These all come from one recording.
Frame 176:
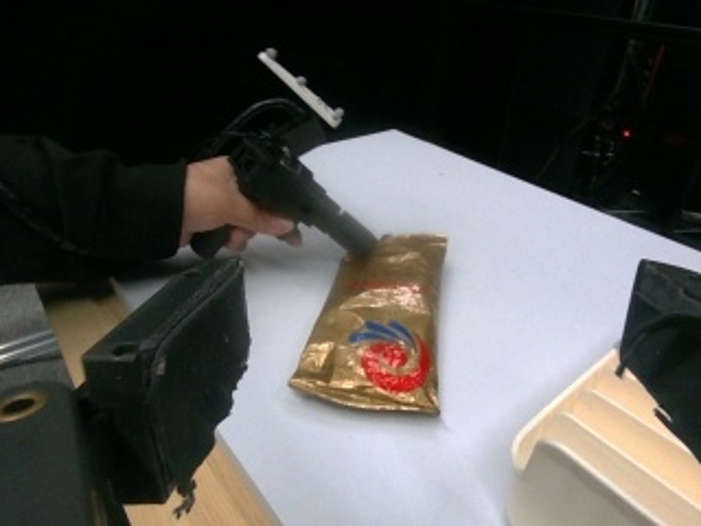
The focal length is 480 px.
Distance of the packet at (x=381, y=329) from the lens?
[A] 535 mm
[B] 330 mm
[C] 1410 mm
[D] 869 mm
B

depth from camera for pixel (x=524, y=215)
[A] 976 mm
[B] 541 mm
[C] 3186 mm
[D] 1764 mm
B

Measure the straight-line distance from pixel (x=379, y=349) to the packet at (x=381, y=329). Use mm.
18 mm.

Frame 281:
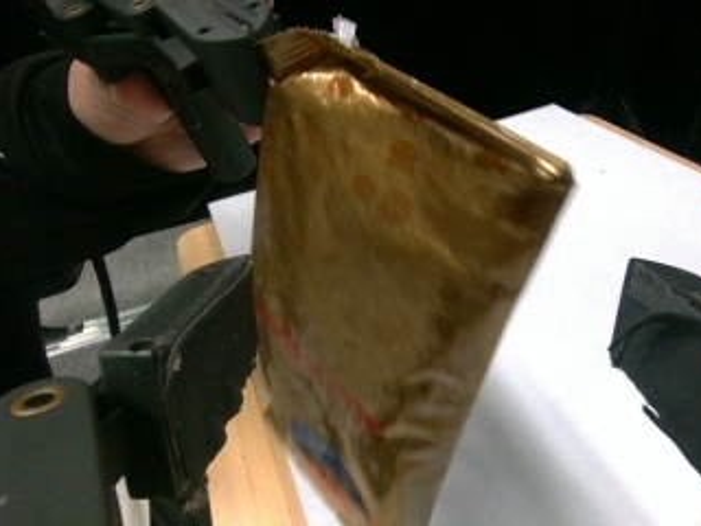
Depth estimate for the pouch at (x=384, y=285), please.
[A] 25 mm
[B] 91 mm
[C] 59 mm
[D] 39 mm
B

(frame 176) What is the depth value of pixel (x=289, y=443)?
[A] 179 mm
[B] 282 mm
B

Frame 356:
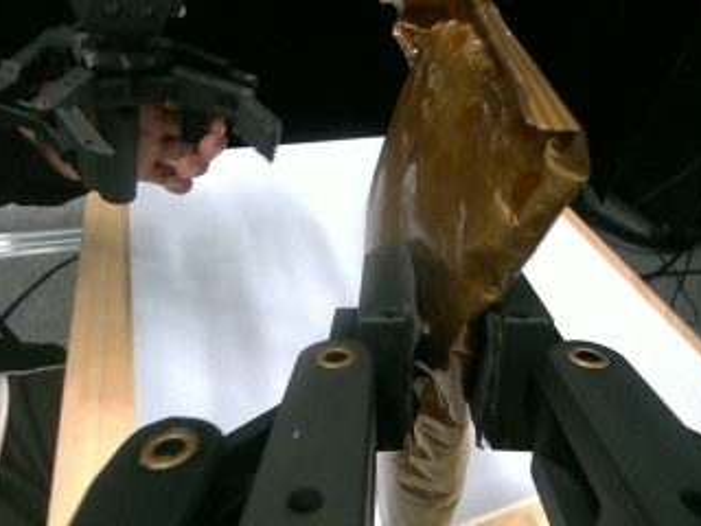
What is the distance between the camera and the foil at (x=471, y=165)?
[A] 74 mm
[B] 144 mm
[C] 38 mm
A

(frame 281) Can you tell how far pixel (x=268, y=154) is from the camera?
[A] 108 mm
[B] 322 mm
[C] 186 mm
A

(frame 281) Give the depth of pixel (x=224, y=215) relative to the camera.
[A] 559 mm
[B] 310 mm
A

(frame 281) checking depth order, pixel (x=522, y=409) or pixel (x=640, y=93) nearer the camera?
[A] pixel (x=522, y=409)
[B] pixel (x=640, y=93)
A

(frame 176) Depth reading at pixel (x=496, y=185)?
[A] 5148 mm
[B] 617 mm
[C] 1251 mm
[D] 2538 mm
B

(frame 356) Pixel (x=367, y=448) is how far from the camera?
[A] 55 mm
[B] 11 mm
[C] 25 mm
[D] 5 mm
A

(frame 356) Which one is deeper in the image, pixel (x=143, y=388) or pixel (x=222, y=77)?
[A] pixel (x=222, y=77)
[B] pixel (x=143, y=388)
B

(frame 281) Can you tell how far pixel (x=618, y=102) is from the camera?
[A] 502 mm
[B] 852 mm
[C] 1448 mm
C

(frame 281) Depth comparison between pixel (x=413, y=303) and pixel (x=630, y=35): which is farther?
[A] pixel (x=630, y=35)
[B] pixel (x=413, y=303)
A

